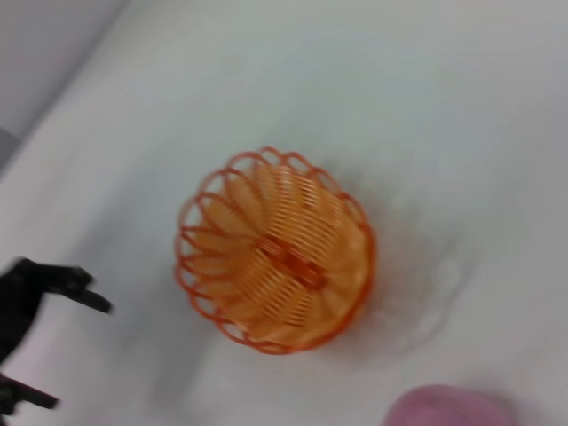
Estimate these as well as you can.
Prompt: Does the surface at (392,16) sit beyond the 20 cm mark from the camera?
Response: yes

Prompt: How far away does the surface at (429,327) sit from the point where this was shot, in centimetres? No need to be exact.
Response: 31

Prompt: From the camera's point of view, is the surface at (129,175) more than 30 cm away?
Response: yes

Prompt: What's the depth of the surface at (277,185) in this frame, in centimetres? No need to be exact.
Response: 39

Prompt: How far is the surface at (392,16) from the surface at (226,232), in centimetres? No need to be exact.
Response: 22

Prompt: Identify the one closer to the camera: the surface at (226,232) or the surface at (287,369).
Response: surface at (287,369)

